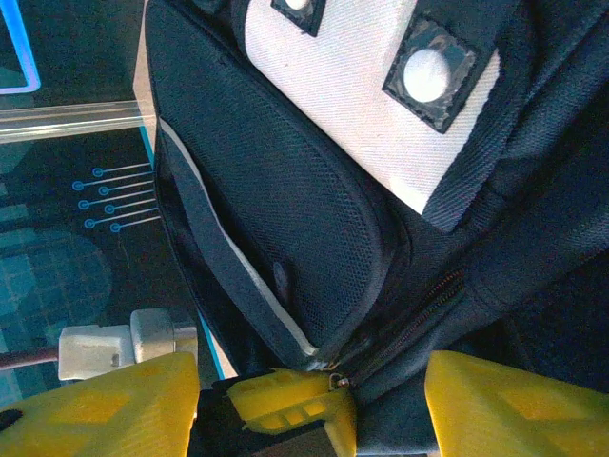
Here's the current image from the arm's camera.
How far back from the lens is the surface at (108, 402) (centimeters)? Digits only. 7.1
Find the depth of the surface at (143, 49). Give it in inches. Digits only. 21.8
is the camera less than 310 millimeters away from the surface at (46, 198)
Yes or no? no
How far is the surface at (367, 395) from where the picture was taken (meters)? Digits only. 0.186
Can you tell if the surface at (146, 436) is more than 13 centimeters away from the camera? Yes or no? no
